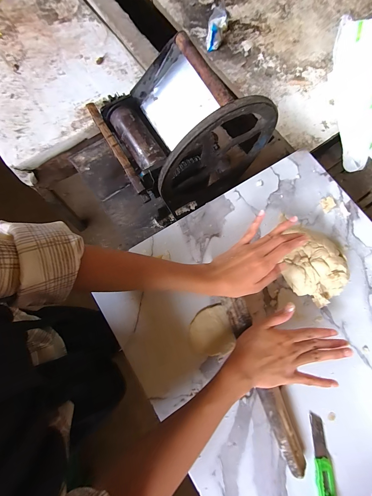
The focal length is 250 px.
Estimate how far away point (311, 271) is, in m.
0.374
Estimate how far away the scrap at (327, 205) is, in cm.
46.2
